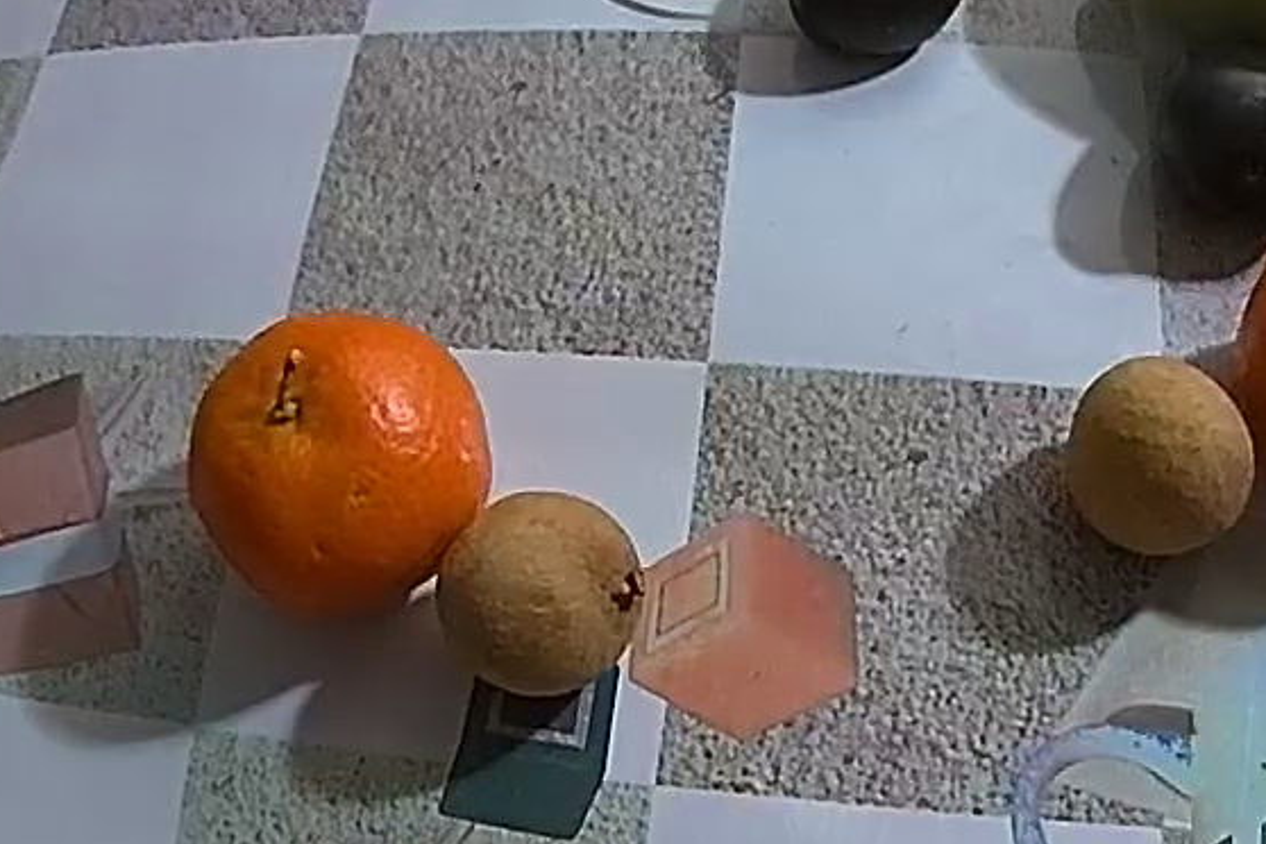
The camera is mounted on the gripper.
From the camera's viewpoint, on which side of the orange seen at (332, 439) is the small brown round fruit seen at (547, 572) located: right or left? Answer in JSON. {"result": "right"}
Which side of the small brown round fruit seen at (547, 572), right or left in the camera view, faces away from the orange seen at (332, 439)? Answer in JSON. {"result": "right"}
